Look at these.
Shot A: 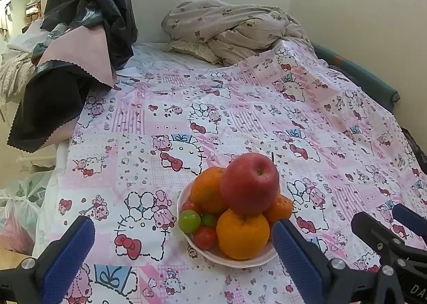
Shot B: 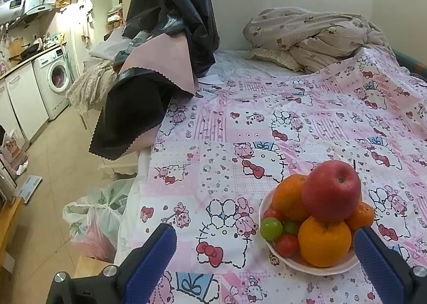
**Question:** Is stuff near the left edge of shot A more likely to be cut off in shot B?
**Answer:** No

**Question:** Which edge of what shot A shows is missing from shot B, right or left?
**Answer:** Right

